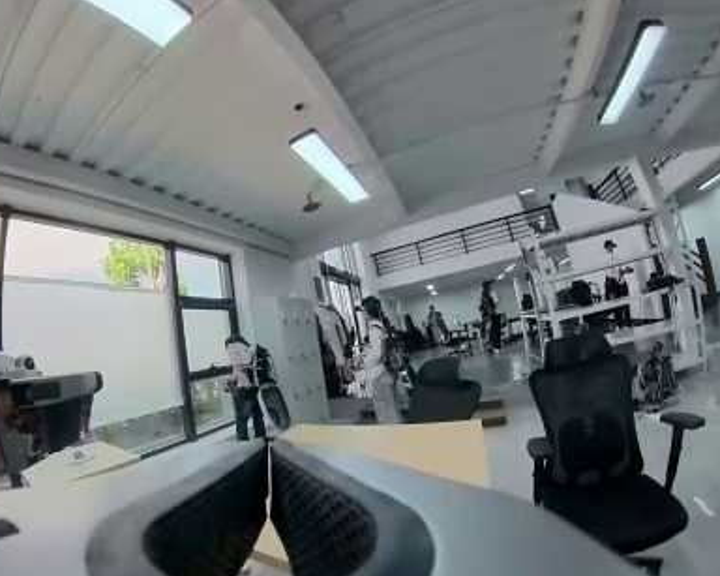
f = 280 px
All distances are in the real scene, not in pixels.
A straight line from pixel (156, 167) to pixel (128, 250) would be 3.0 feet long.
The distance of pixel (192, 363) from pixel (117, 94) is about 8.4 feet.
From the camera's viewpoint, the closer of pixel (435, 385) and pixel (509, 398) is pixel (435, 385).
The distance from the camera to pixel (117, 94) is 3.7 feet.
The z-distance from the camera to pixel (430, 393) is 5.5 feet.
From the viewpoint of this photo, pixel (192, 363) is 8.6 feet away.
